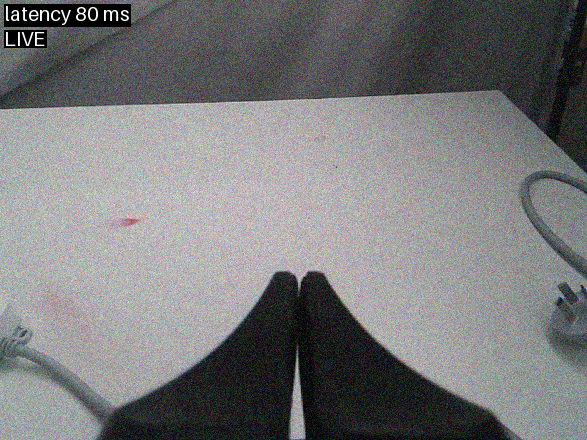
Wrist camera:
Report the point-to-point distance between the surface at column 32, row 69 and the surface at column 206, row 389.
about 104.1 cm

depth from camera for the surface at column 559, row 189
about 45.7 cm

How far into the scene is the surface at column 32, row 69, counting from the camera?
about 92.0 cm

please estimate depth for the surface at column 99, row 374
about 30.1 cm

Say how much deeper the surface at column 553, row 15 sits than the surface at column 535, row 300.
about 56.4 cm

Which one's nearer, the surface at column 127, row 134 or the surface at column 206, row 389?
the surface at column 206, row 389

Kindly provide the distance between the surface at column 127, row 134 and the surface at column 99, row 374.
about 36.2 cm

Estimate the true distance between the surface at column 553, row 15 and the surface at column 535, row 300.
about 79.3 cm

